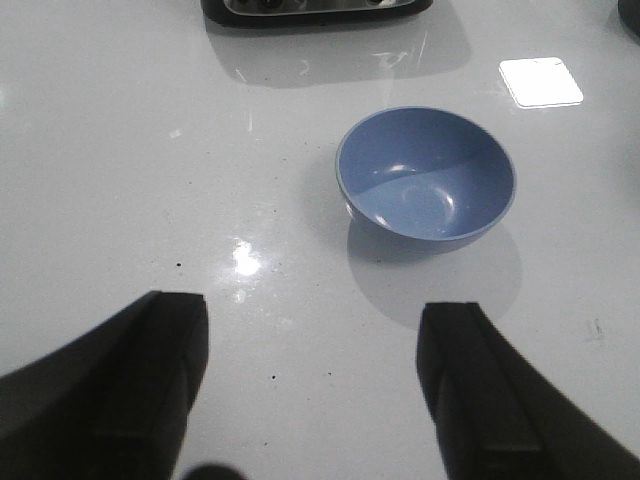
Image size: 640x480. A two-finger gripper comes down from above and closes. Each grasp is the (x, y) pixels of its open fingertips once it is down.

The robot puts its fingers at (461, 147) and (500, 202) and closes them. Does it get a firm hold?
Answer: No

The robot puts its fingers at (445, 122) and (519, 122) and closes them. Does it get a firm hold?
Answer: No

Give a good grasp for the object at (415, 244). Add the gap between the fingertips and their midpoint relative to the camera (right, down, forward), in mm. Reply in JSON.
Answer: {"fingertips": [[447, 194], [533, 202]], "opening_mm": 66, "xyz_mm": [134, -15, 389]}

